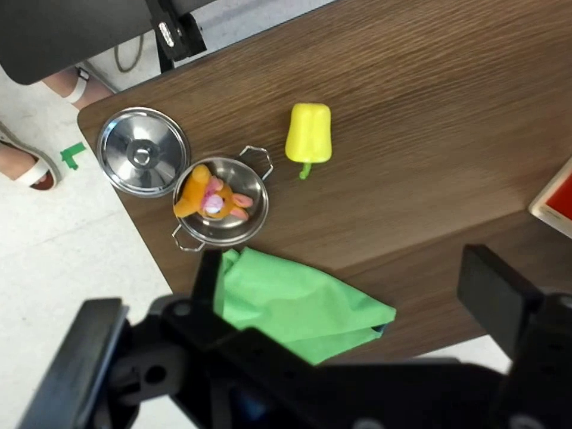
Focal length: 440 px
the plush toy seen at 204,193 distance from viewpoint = 44.1 centimetres
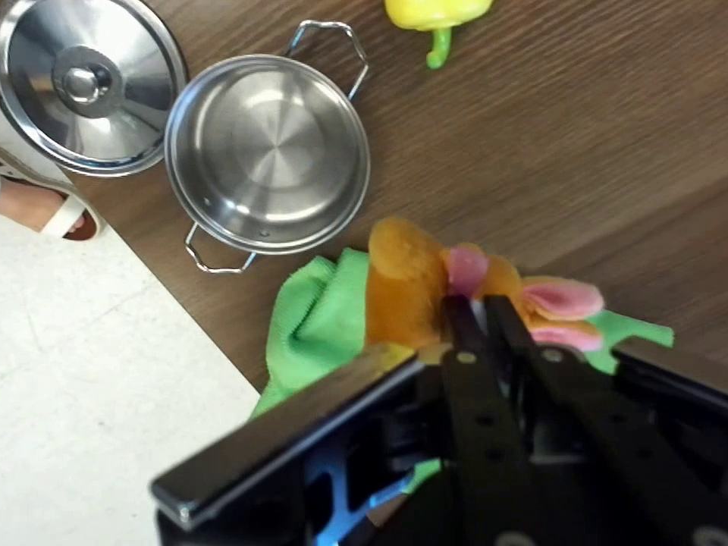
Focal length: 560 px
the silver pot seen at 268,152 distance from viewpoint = 30.3 centimetres
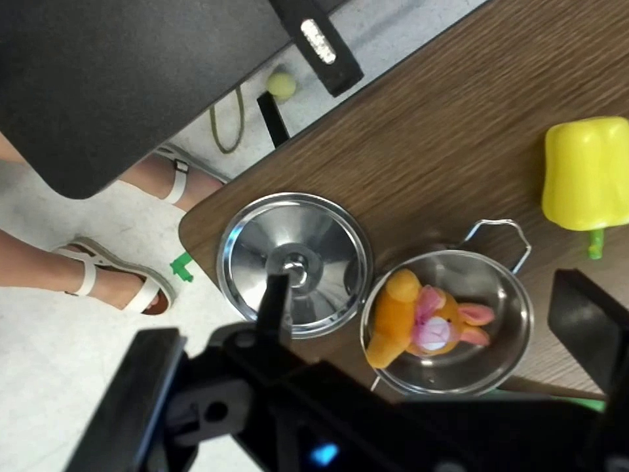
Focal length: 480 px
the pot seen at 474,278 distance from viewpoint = 28.6 centimetres
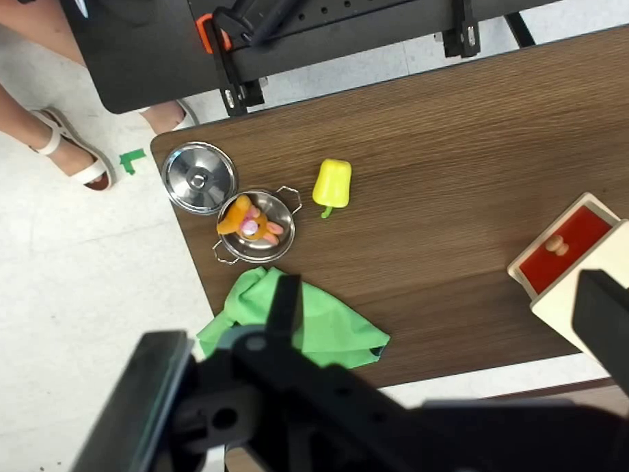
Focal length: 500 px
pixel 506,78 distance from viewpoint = 57.3 centimetres
